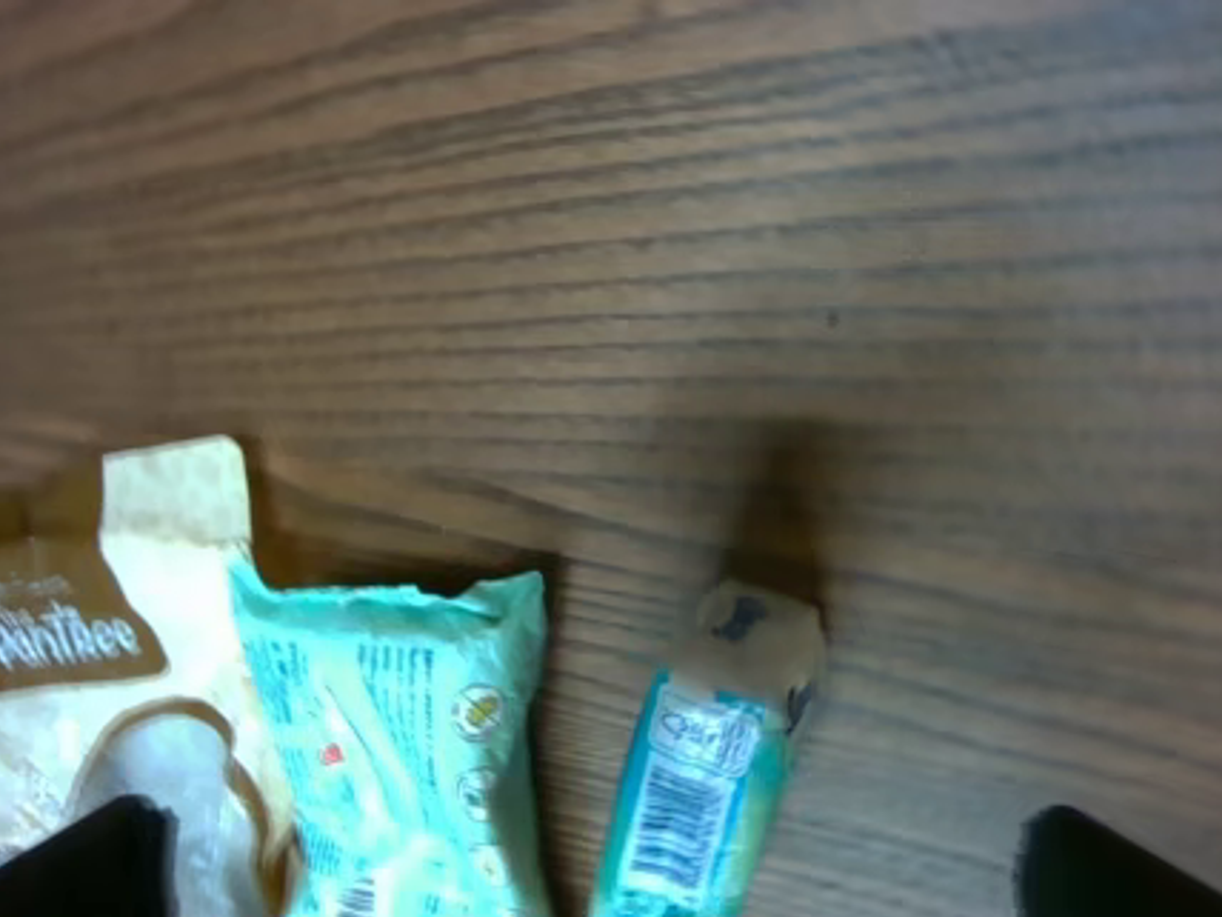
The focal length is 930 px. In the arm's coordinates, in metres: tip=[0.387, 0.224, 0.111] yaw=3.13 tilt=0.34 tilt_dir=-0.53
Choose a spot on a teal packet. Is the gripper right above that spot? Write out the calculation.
Teal packet: pixel (706, 767)
Where the gripper would land: (781, 536)
Gap right in the picture ≈ -0.005 m
Gap up in the picture ≈ -0.027 m
Picture right, in the arm's axes = (cos(yaw), sin(yaw)) = (cos(3.13), sin(3.13)) = (-1.000, 0.012)
Picture up, in the arm's axes = (-sin(yaw), cos(yaw)) = (-0.012, -1.000)
Move = gap right × picture right + gap up × picture up = -0.005 × (-1.000, 0.012) + (-0.027) × (-0.012, -1.000) = (0.005, 0.027) m
Goal = tip + move = (0.387, 0.224) + (0.005, 0.027) = (0.392, 0.251) m
Distance to move = √(0.005² + 0.027²) = 0.027 m
Lined up (within 0.02 m)? 0.027 ≥ 0.02, so no
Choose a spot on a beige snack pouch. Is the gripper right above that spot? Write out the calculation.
Beige snack pouch: pixel (67, 638)
Where the gripper would land: (781, 536)
Gap right in the picture ≈ -0.201 m
Gap up in the picture ≈ -0.046 m
Picture right, in the arm's axes = (cos(yaw), sin(yaw)) = (cos(3.13), sin(3.13)) = (-1.000, 0.012)
Picture up, in the arm's axes = (-sin(yaw), cos(yaw)) = (-0.012, -1.000)
Move = gap right × picture right + gap up × picture up = -0.201 × (-1.000, 0.012) + (-0.046) × (-0.012, -1.000) = (0.202, 0.044) m
Goal = tip + move = (0.387, 0.224) + (0.202, 0.044) = (0.589, 0.268) m
Distance to move = √(0.202² + 0.044²) = 0.207 m
Lined up (within 0.02 m)? 0.207 ≥ 0.02, so no
